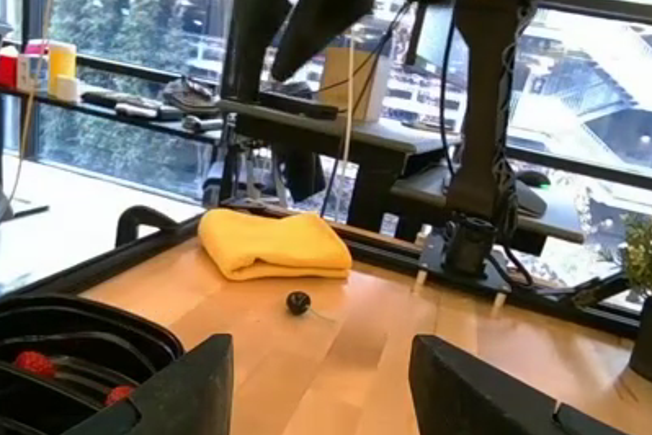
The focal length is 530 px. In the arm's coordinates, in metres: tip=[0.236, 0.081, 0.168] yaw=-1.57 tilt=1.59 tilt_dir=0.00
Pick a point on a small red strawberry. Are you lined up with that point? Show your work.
Small red strawberry: at (28, 358)
Where the gripper would land if lowered straight down: below the image
Error right in the image ≈ -0.152 m
Error up in the image ≈ 0.220 m
Image right, in the arm's axes = (cos(yaw), sin(yaw)) = (cos(-1.57), sin(-1.57)) = (0.001, -1.000)
Image up, in the arm's axes = (-sin(yaw), cos(yaw)) = (1.000, 0.001)
Move = error right * image right + error up * image up = -0.152 * (0.001, -1.000) + 0.220 * (1.000, 0.001) = (0.220, 0.152) m
Goal = tip + move = (0.236, 0.081) + (0.220, 0.152) = (0.456, 0.233) m
Length of the move = sqrt(0.220^2 + 0.152^2) = 0.267 m
Lined up (within 0.02 m)? 0.267 >= 0.02, so no
